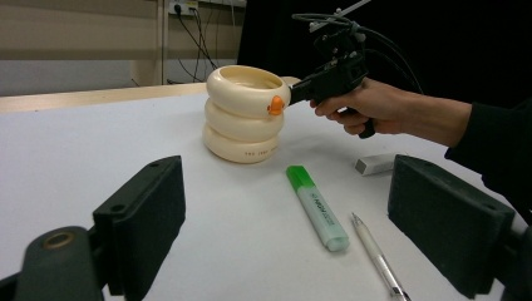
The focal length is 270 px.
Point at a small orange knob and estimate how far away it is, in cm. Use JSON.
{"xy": [274, 105], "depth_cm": 30.3}
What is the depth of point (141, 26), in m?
1.507
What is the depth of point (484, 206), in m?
0.068
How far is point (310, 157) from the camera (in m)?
0.398
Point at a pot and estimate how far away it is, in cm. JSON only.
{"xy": [244, 113], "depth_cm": 30.2}
